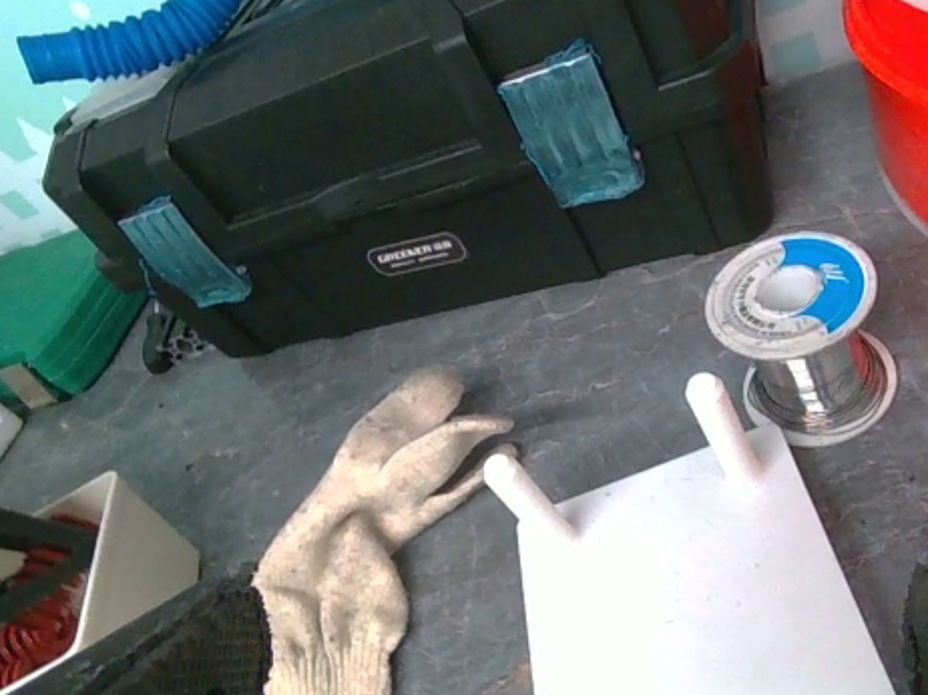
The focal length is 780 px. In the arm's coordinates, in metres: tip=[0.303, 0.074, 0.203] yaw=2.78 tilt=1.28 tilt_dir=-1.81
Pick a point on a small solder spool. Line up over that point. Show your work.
Small solder spool: at (788, 304)
Spot straight below the gripper: below the image
Gap right in the image ~ 0.034 m
Gap up in the image ~ 0.176 m
Image right, in the arm's axes = (cos(yaw), sin(yaw)) = (cos(2.78), sin(2.78)) = (-0.935, 0.354)
Image up, in the arm's axes = (-sin(yaw), cos(yaw)) = (-0.354, -0.935)
Move = gap right * image right + gap up * image up = 0.034 * (-0.935, 0.354) + 0.176 * (-0.354, -0.935) = (-0.094, -0.153) m
Goal = tip + move = (0.303, 0.074) + (-0.094, -0.153) = (0.209, -0.079) m
Distance to move = sqrt((-0.094)**2 + (-0.153)**2) = 0.180 m
Lined up already (within 0.02 m)? 0.180 >= 0.02, so no
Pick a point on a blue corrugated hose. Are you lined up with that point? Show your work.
Blue corrugated hose: at (131, 47)
Spot straight below the gripper: below the image
Gap right in the image ~ -0.242 m
Gap up in the image ~ 0.344 m
Image right, in the arm's axes = (cos(yaw), sin(yaw)) = (cos(2.78), sin(2.78)) = (-0.935, 0.354)
Image up, in the arm's axes = (-sin(yaw), cos(yaw)) = (-0.354, -0.935)
Move = gap right * image right + gap up * image up = -0.242 * (-0.935, 0.354) + 0.344 * (-0.354, -0.935) = (0.104, -0.407) m
Goal = tip + move = (0.303, 0.074) + (0.104, -0.407) = (0.407, -0.333) m
Distance to move = sqrt(0.104**2 + (-0.407)**2) = 0.420 m
Lined up (within 0.02 m)? 0.420 >= 0.02, so no
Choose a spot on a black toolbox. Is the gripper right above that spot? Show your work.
Black toolbox: at (328, 177)
Spot straight below the gripper: below the image
Gap right in the image ~ -0.164 m
Gap up in the image ~ 0.295 m
Image right, in the arm's axes = (cos(yaw), sin(yaw)) = (cos(2.78), sin(2.78)) = (-0.935, 0.354)
Image up, in the arm's axes = (-sin(yaw), cos(yaw)) = (-0.354, -0.935)
Move = gap right * image right + gap up * image up = -0.164 * (-0.935, 0.354) + 0.295 * (-0.354, -0.935) = (0.049, -0.334) m
Goal = tip + move = (0.303, 0.074) + (0.049, -0.334) = (0.352, -0.260) m
Distance to move = sqrt(0.049**2 + (-0.334)**2) = 0.338 m
Lined up (within 0.02 m)? 0.338 >= 0.02, so no
